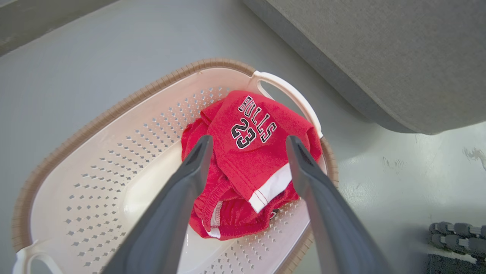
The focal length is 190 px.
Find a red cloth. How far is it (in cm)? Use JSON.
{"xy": [248, 123], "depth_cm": 21.8}
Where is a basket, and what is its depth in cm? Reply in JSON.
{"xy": [90, 189], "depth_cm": 20.6}
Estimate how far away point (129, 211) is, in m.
0.269
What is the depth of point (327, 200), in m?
0.066
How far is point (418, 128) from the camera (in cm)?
27.3
